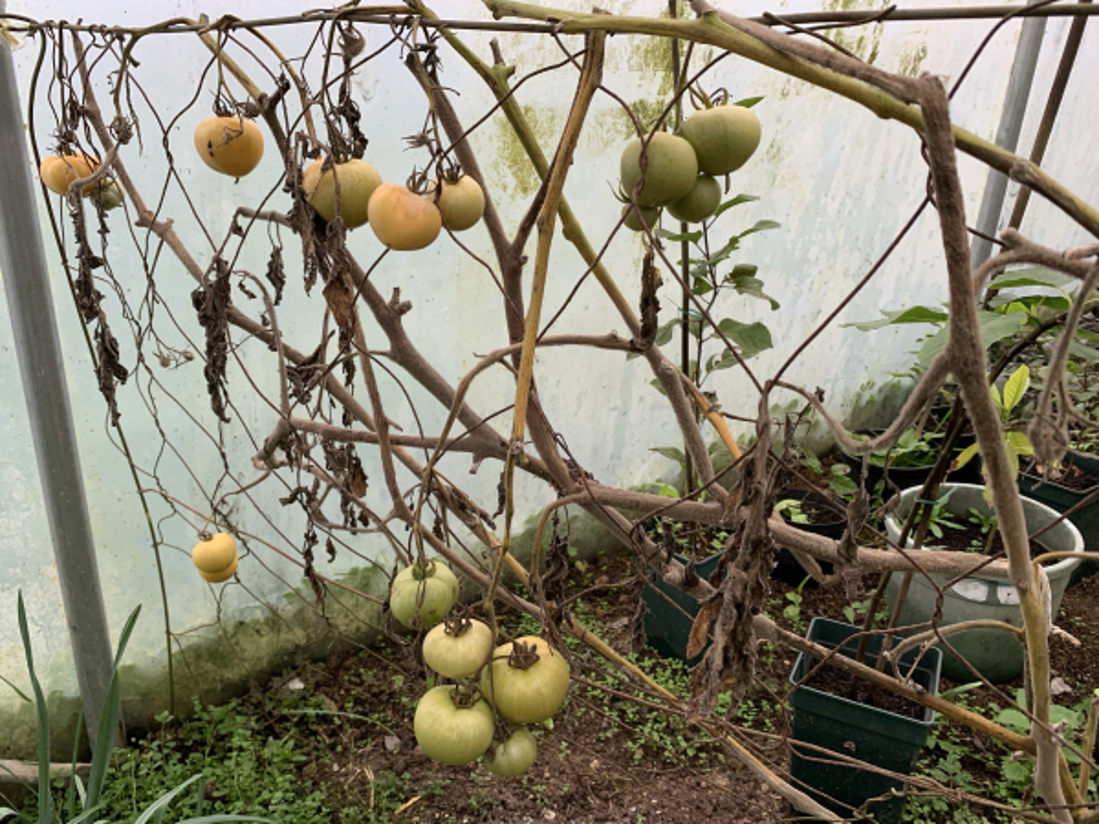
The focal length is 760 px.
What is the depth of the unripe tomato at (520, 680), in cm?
71.5
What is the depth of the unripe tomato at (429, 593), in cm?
92.3
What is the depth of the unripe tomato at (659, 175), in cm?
70.5
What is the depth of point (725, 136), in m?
0.728
